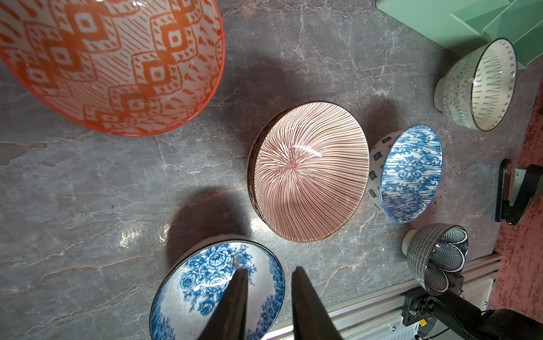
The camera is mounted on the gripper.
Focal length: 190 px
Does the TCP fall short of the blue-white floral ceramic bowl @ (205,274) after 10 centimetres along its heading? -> No
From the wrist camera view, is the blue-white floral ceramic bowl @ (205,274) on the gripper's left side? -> Yes
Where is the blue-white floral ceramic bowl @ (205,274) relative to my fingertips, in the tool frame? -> Left 6.9 centimetres; down 10.0 centimetres; forward 7.4 centimetres
